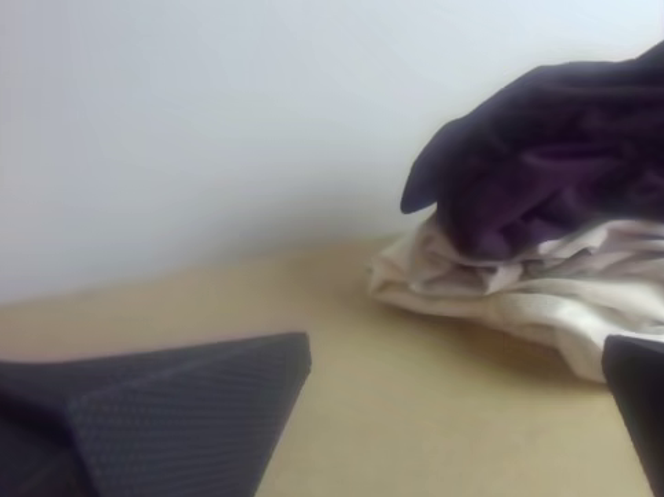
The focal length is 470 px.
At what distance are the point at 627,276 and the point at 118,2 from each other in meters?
0.704

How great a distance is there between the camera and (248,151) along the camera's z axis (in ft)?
2.137

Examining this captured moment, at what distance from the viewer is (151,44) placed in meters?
0.596

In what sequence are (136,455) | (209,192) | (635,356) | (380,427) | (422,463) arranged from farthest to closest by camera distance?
(209,192), (380,427), (422,463), (635,356), (136,455)

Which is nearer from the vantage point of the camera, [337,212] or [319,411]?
[319,411]

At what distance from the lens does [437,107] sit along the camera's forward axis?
24.53 inches

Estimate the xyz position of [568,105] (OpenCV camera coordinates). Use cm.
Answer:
(14.6, -9.2, 26.1)

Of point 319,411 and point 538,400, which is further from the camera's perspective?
point 319,411

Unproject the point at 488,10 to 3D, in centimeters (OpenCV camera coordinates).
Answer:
(20.1, -33.3, 56.8)

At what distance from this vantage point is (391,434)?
0.875 feet

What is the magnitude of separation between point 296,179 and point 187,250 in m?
0.204

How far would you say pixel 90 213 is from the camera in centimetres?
68.6

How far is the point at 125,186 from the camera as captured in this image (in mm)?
671

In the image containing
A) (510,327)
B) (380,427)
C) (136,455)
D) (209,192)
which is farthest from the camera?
(209,192)

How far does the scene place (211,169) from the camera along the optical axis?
0.661 m

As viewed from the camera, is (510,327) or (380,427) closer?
(380,427)

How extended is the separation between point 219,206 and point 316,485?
1.644 feet

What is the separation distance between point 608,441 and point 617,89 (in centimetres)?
21.2

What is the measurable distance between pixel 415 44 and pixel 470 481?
549 millimetres

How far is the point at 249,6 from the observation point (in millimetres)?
577

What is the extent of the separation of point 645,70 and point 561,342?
18.4cm

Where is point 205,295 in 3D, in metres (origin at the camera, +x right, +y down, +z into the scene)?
(-0.141, 0.052, 0.508)

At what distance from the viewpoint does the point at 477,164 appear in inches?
11.59
